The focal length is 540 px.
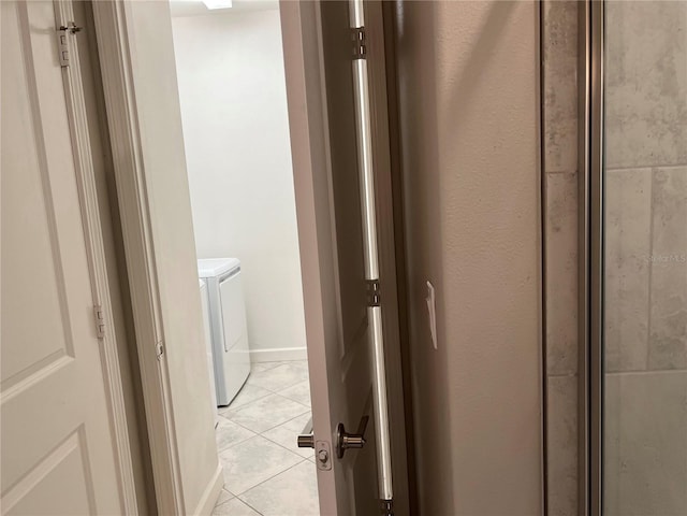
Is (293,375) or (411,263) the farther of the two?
(293,375)

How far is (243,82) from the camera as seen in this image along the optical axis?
14.1 ft

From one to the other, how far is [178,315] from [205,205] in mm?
2340

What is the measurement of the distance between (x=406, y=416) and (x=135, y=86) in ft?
4.73

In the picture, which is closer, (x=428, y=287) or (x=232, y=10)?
(x=428, y=287)

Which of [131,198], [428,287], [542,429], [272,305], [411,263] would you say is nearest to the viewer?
[542,429]

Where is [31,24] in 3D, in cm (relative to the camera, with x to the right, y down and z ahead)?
(-85, -63, 147)

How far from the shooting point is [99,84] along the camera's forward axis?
184 cm

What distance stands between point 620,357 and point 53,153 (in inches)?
59.4

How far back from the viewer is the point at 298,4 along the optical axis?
82cm

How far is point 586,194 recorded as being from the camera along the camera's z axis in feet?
2.84

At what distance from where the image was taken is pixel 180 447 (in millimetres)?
2143

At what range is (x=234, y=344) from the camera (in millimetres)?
3869

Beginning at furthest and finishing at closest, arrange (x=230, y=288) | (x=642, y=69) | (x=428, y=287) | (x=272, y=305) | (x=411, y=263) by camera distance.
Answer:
(x=272, y=305) > (x=230, y=288) > (x=411, y=263) > (x=428, y=287) > (x=642, y=69)

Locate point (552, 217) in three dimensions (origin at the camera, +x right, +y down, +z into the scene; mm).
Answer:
(349, -67, 906)

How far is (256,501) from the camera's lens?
259 centimetres

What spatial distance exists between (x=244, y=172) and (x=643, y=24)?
12.7 ft

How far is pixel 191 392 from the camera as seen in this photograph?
2359mm

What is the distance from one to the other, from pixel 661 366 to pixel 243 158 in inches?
154

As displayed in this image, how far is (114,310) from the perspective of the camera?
190 centimetres

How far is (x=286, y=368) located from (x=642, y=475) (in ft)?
12.3

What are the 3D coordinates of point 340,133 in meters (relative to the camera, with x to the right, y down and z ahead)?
(-0.01, -0.29, 1.27)

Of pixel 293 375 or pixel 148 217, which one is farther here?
pixel 293 375
